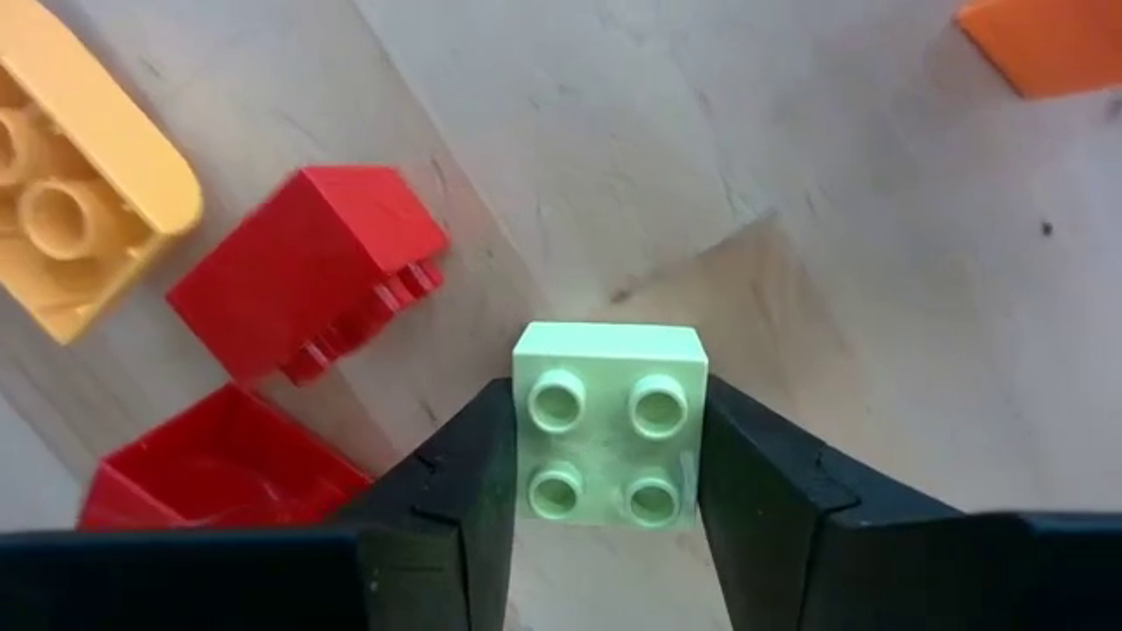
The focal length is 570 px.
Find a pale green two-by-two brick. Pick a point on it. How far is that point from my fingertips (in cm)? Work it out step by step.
Where the fingertips would meet: pixel (614, 412), depth ≈ 10.9 cm
Pale green two-by-two brick: pixel (612, 421), depth ≈ 9.5 cm
Ahead = object depth − fingertip depth = 9.5 − 10.9 = -1.4 cm
Right of the fingertips ≈ -0.2 cm
Down from the fingertips ≈ -0.1 cm
Total distance = √(ahead² + right² + down²) = √((-1.4)² + (-0.2)² + (-0.1)²) = 1.4 cm
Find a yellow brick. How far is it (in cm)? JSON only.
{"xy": [79, 195], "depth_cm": 9.4}
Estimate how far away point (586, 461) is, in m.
0.097
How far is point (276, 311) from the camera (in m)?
0.085
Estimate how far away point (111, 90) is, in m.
0.103
